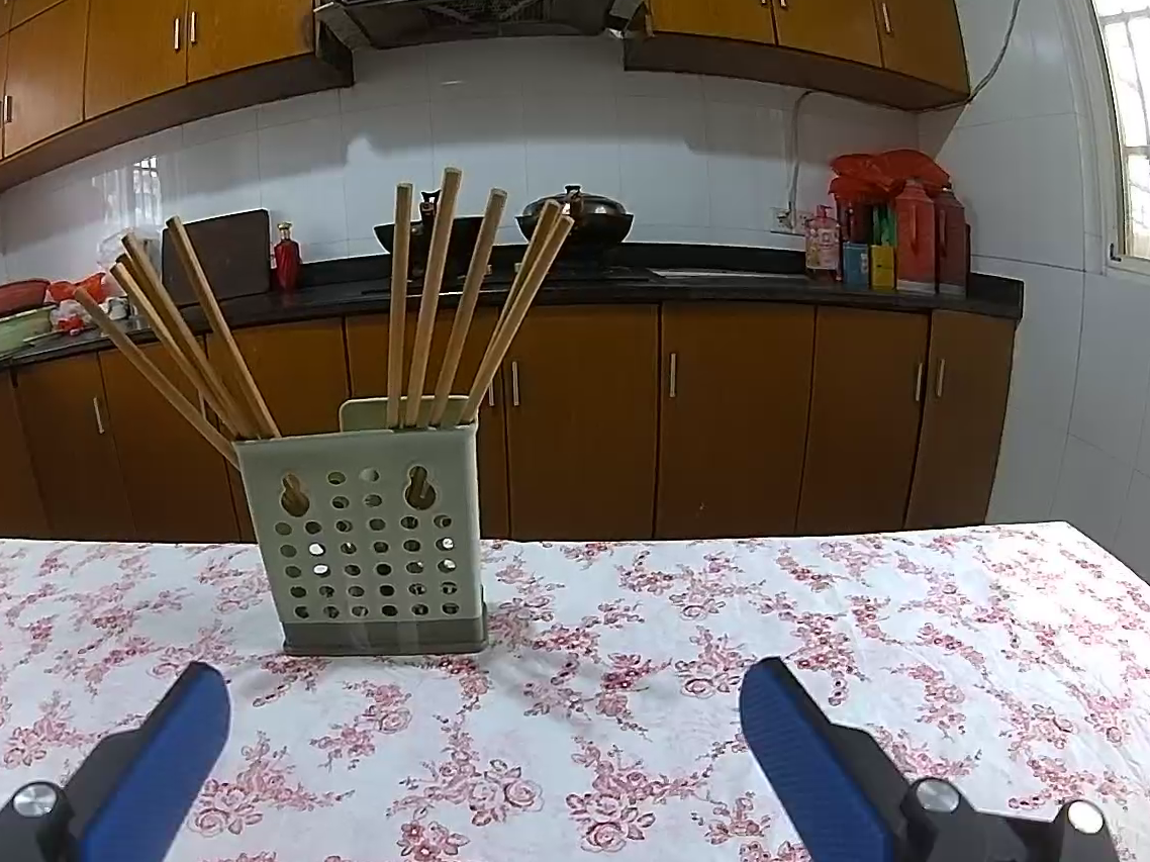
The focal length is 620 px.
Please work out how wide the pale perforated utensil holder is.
0.127 m.
